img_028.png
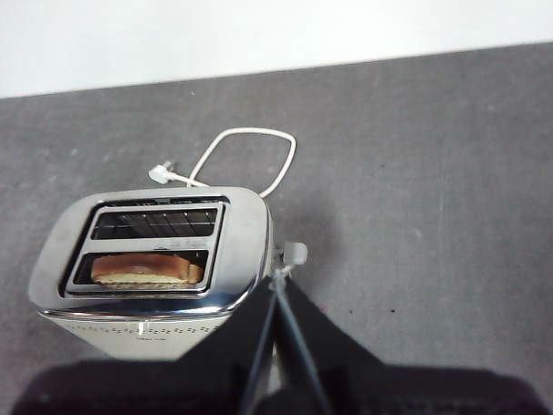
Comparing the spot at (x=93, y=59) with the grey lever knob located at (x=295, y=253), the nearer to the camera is the grey lever knob located at (x=295, y=253).
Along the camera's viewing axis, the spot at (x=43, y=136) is 859 mm out.
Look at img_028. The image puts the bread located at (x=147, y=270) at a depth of 368 mm.
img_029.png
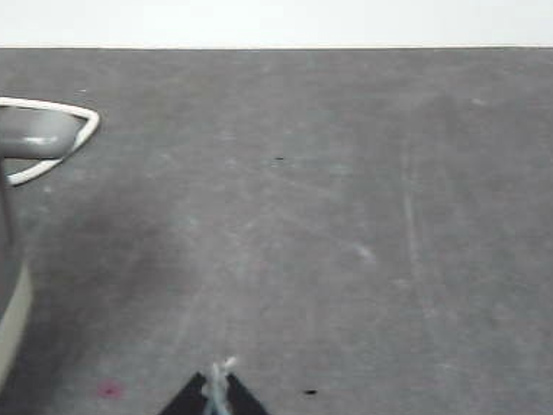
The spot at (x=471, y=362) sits 308 mm from the camera.
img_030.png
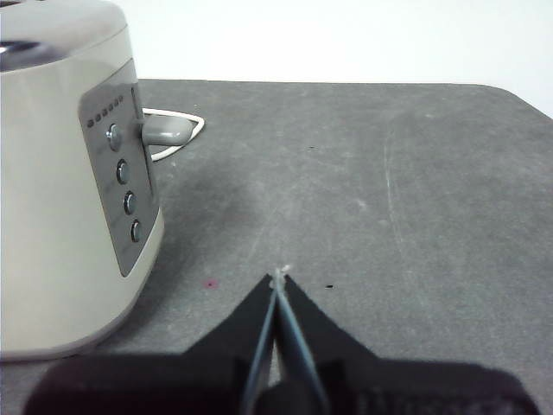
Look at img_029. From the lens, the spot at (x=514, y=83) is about 654 mm away.
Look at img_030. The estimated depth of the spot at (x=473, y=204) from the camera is 386 mm.
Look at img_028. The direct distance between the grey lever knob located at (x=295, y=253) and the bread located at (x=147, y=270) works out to 155 mm.
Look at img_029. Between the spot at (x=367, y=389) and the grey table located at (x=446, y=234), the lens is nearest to the spot at (x=367, y=389).
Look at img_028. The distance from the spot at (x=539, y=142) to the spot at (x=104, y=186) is 721 mm.
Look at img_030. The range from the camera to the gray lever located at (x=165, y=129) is 249 mm.
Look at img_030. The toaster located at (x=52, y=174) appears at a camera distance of 171 mm.
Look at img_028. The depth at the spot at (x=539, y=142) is 625 mm.
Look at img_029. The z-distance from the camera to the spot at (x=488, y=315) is 339 mm.
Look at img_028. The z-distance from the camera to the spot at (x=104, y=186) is 743 mm.
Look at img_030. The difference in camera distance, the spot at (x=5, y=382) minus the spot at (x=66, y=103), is 51 mm.
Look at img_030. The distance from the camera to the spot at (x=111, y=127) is 205 mm.
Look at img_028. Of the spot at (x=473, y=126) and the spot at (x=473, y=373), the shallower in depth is the spot at (x=473, y=373).
